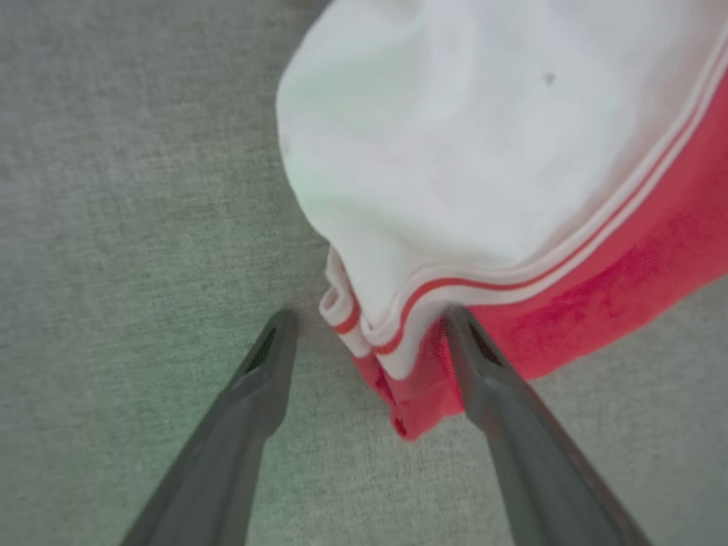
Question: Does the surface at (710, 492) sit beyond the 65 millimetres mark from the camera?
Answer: yes

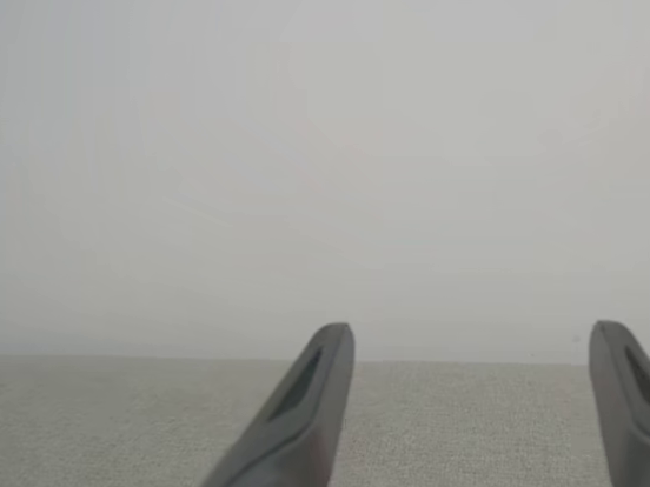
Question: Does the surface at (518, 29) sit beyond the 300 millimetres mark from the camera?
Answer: yes

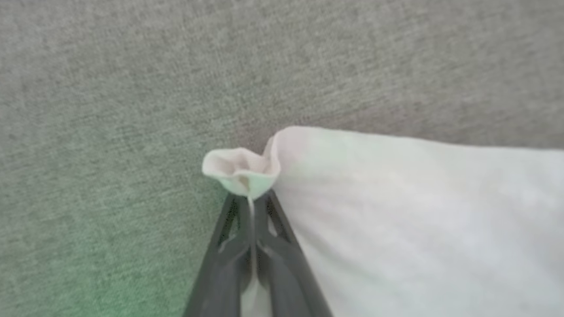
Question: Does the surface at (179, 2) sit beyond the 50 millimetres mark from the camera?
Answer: yes

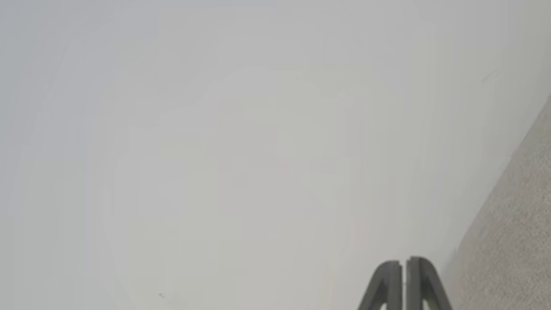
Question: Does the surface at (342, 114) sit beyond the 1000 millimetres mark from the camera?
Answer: no

